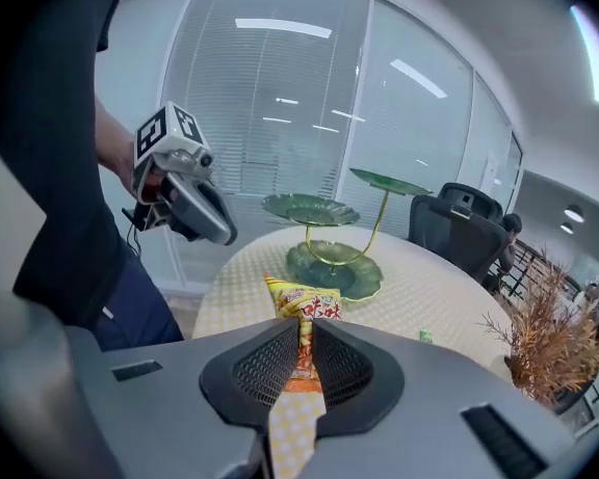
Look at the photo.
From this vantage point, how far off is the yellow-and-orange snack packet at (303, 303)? 11.8 centimeters.
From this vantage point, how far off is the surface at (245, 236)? 101.4 centimeters.
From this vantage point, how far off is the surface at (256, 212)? 94.7 centimeters.
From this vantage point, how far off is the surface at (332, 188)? 92.9 centimeters.
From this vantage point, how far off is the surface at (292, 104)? 68.7 centimeters.
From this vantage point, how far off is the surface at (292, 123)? 73.6 centimeters.
